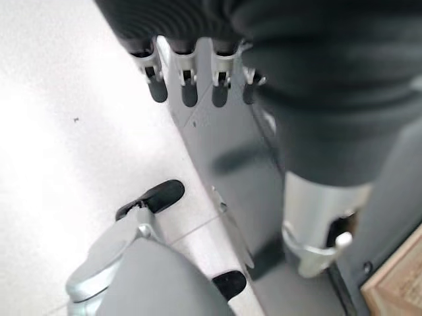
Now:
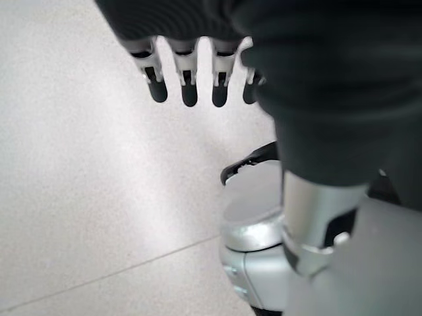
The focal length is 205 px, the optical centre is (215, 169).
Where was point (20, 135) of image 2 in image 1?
out of view
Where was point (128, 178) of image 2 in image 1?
[8, 232]
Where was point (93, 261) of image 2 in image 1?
out of view
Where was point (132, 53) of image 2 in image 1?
on the gripper
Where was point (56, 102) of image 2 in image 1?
out of view
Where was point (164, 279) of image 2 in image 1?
out of view
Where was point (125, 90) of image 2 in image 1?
[1, 138]
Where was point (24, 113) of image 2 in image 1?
out of view
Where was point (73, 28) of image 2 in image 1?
out of view
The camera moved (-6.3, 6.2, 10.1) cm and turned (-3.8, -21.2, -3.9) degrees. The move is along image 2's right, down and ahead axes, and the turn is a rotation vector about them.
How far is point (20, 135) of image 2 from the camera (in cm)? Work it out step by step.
Same point in image 1: out of view, so can't triangulate
Depth: about 54.0 cm
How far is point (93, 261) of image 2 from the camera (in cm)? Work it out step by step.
Same point in image 1: out of view, so can't triangulate
Depth: about 52.1 cm
